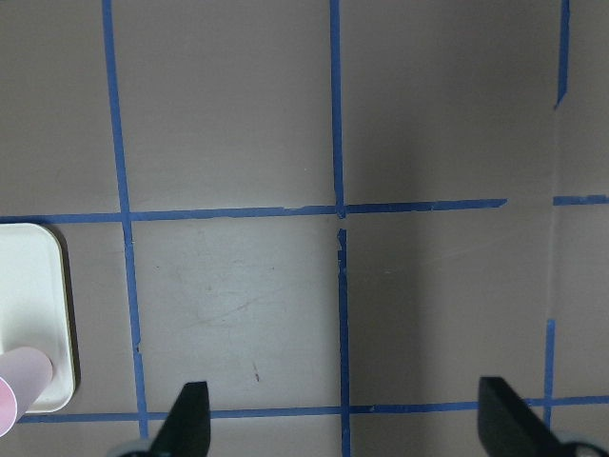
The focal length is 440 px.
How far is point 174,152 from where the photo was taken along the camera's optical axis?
48.2 cm

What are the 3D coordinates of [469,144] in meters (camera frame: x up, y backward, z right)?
(0.094, -0.482, 0.177)

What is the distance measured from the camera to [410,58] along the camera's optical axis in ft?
1.541

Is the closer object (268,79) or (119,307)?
(268,79)

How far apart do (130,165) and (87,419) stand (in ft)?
1.006

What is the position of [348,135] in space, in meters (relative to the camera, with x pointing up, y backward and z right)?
(0.103, -0.480, 0.045)

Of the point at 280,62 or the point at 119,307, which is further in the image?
the point at 119,307

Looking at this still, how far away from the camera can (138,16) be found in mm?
462

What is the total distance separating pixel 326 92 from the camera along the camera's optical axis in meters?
0.474

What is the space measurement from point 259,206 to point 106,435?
1.090 feet

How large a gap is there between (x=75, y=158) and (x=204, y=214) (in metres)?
0.152

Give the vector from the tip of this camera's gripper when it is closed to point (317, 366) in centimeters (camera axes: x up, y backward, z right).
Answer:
(-10.1, -35.6, -0.1)

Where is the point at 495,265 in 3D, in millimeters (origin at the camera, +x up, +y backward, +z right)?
(-40, -501, 213)

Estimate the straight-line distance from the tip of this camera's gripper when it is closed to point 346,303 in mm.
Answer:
348

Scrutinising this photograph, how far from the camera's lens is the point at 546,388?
52.1 cm

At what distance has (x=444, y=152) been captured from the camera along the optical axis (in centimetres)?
48.3

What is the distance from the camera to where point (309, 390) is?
0.520m

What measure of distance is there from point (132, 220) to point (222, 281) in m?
0.120

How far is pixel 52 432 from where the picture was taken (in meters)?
0.525

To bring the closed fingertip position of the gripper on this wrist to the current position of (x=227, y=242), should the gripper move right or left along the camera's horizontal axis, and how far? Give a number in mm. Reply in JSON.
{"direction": "left", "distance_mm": 101}

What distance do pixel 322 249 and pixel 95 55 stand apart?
0.320 metres

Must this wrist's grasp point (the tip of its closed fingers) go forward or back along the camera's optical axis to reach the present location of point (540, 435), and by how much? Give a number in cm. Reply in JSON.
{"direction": "back", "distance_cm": 4.9}

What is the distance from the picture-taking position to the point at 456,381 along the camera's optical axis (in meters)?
0.519

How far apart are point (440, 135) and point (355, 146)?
0.093 m
